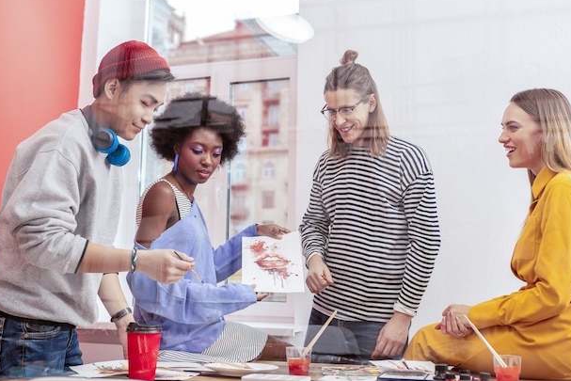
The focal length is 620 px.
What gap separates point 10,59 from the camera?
95.7 inches

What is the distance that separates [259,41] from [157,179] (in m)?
0.64

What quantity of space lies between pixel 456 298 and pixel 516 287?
19cm

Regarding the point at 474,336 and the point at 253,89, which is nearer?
the point at 474,336

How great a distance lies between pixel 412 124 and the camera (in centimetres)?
208

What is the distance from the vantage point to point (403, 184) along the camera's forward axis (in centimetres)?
208

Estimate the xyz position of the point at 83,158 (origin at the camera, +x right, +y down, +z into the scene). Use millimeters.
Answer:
(-656, -104, 2013)

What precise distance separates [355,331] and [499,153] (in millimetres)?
744

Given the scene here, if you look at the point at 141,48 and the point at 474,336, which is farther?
the point at 141,48

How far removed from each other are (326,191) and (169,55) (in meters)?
0.85

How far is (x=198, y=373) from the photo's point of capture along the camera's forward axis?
1.91 meters

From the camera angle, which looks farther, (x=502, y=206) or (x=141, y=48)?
(x=141, y=48)

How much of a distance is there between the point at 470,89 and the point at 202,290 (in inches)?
44.5

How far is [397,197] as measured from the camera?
2075 mm

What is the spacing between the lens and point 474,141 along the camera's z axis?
201 cm

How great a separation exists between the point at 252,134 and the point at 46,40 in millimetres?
949

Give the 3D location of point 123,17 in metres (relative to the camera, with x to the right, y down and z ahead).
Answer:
(-0.65, -0.70, 2.50)

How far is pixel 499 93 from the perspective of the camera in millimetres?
1998

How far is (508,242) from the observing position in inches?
75.9

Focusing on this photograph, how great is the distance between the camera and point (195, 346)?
2159mm

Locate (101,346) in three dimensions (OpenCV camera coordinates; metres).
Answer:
(-0.65, 0.55, 2.19)
